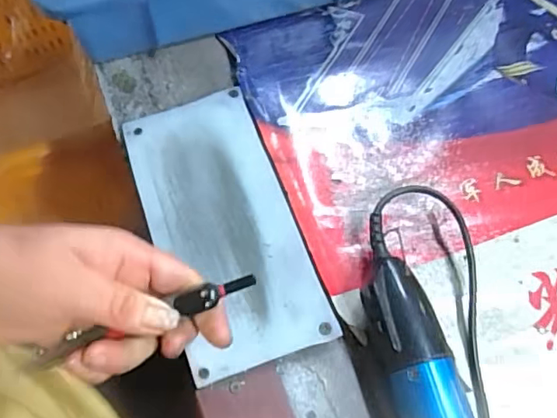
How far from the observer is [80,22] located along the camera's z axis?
14.53 inches

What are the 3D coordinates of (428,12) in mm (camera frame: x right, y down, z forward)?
(126, -165, 457)

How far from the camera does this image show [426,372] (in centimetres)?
29.9

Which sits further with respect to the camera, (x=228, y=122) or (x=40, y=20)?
(x=40, y=20)

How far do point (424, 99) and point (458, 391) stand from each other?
224 mm

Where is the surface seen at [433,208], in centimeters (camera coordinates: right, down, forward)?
(10.8, 0.0, 38.1)

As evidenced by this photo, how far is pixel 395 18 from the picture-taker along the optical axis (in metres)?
0.460

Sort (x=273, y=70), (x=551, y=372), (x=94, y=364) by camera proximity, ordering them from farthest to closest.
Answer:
(x=273, y=70)
(x=551, y=372)
(x=94, y=364)

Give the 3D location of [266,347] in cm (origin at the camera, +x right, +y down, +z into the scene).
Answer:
(-0.8, 8.5, 33.3)

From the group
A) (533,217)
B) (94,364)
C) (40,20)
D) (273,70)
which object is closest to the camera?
(94,364)

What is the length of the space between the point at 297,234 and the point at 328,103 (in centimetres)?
11.4

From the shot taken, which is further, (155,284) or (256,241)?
(256,241)

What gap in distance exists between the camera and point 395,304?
31.9cm

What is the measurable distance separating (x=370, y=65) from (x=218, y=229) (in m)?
0.188

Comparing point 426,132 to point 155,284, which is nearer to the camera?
point 155,284

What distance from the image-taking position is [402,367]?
30.4cm

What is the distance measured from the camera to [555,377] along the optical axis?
33.8 centimetres

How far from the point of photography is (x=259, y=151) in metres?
0.391

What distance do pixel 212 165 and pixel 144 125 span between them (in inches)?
2.42

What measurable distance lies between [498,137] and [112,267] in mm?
296

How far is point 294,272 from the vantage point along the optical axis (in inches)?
14.04

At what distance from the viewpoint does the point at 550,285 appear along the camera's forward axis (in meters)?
0.363

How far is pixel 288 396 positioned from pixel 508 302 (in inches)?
6.11
